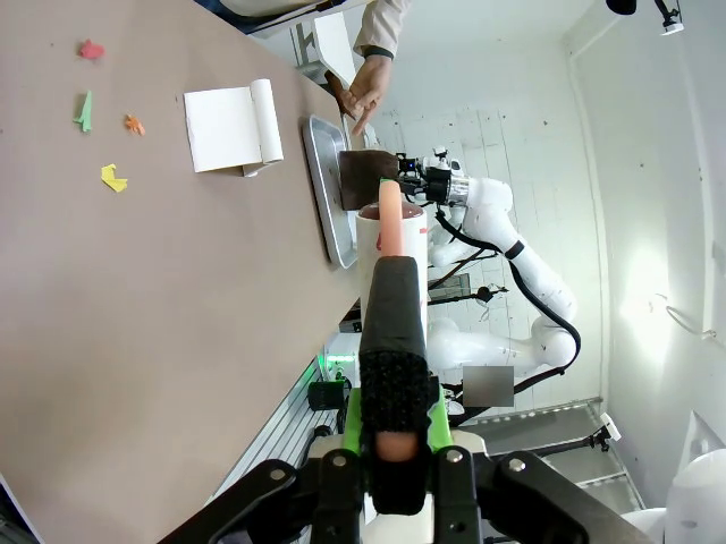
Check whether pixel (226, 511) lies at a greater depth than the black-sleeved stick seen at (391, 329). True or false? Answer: false
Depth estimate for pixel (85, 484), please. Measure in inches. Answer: about 9 inches
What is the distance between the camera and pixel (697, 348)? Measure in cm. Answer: about 195 centimeters
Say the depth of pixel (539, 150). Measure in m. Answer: about 3.55 meters
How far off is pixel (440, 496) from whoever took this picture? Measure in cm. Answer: about 8 centimeters
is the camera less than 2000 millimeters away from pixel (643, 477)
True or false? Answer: false
